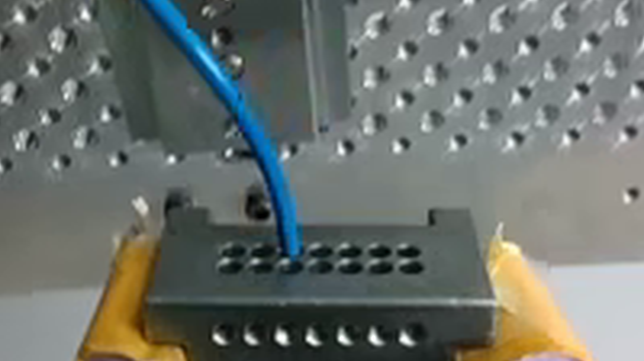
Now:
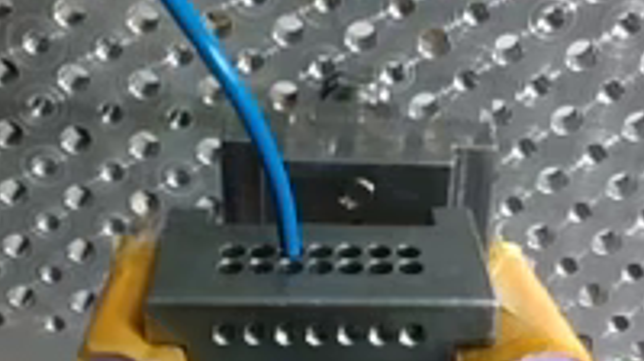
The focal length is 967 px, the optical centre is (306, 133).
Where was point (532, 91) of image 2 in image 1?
out of view
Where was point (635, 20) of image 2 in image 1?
out of view
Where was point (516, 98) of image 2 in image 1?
out of view
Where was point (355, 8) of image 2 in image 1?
out of view
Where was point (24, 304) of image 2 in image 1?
out of view
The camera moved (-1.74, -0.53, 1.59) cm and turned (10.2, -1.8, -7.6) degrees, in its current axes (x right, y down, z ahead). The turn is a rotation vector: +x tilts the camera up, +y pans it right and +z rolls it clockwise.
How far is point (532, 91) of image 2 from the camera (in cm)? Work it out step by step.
Same point in image 1: out of view, so can't triangulate
Estimated depth: about 27.2 cm
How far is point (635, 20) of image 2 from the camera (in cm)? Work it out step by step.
Same point in image 1: out of view, so can't triangulate
Estimated depth: about 26.1 cm
